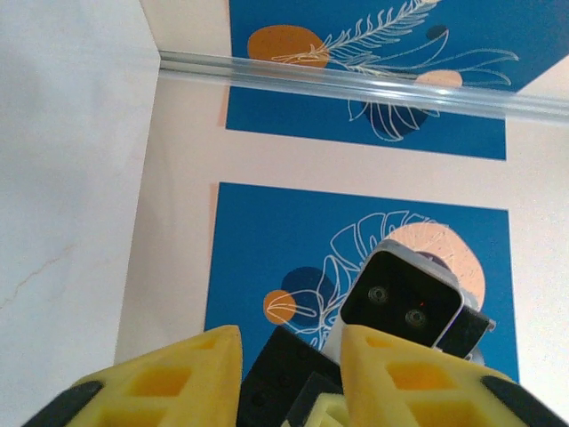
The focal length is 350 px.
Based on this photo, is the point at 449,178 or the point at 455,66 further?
the point at 449,178

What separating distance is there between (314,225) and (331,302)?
0.151 meters

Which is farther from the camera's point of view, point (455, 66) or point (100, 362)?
point (455, 66)

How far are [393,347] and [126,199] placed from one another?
533 millimetres

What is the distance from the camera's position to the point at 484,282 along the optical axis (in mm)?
714

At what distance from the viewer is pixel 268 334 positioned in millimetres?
635

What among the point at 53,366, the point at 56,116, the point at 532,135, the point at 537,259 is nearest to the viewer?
the point at 56,116

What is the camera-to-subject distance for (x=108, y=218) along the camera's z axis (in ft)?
1.547

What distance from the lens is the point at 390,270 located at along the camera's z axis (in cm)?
15.0

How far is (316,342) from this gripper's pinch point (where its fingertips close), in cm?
58.8

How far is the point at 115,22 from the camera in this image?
0.435 meters

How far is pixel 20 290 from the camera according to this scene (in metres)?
0.295

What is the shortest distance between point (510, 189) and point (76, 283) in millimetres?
834

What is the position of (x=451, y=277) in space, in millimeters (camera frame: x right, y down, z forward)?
(72, 29, 151)

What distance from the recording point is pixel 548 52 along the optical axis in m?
0.638

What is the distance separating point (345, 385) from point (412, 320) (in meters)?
0.075

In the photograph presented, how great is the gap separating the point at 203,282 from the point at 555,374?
72.2 cm

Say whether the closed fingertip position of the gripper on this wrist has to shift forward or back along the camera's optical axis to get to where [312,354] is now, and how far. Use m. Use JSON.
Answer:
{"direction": "forward", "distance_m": 0.066}

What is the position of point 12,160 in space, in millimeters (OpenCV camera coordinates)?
(-215, -40, 274)

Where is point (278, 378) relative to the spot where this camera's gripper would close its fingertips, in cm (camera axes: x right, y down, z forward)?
(-0.5, 4.2, 6.6)

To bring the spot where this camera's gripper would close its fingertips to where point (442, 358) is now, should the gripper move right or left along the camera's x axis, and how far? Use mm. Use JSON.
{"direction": "right", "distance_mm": 30}

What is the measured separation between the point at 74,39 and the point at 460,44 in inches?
24.10

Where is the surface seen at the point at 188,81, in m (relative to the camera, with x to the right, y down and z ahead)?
(-0.198, -0.266, 0.713)

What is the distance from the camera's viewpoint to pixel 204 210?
0.665 metres

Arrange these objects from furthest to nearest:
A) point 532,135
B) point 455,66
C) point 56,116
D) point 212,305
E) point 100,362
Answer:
1. point 532,135
2. point 455,66
3. point 212,305
4. point 100,362
5. point 56,116

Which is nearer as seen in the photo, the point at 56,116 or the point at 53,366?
the point at 56,116

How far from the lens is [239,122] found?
71.1 centimetres
